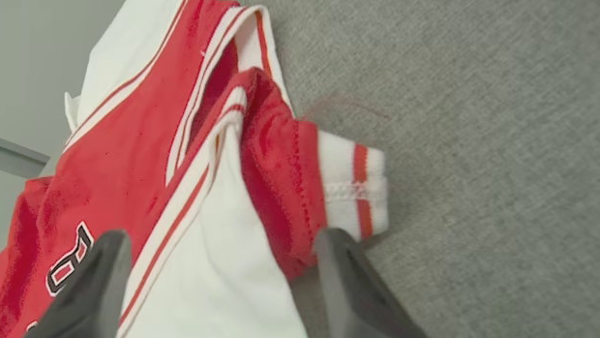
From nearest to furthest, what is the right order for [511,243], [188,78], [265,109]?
[511,243], [265,109], [188,78]

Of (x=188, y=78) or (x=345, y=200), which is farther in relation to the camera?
(x=188, y=78)

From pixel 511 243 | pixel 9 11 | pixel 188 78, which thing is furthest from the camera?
pixel 9 11

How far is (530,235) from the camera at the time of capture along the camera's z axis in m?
0.121

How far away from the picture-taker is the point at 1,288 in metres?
0.285

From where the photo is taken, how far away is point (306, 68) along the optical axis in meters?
0.190

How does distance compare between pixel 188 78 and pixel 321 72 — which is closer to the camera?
pixel 321 72

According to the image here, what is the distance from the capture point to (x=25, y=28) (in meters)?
0.604

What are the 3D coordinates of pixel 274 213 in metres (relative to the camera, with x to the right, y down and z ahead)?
(-0.007, 0.012, 0.135)

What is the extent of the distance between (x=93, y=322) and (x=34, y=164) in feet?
2.631

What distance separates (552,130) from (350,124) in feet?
0.191

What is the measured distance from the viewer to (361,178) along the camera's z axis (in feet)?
0.431

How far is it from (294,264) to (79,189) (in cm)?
17.9

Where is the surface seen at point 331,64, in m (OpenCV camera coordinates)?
(0.011, -0.038, 0.182)

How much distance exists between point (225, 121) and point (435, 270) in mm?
74

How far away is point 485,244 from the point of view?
0.127 metres

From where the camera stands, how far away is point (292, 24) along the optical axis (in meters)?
0.206

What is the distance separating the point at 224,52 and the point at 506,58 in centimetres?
11.6

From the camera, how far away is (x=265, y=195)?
138 mm

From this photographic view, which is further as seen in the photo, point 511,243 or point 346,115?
point 346,115

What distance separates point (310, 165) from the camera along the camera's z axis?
0.132 metres

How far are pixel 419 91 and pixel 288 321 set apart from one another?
7.9cm

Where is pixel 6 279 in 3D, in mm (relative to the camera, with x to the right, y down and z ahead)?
(-195, 73, 284)
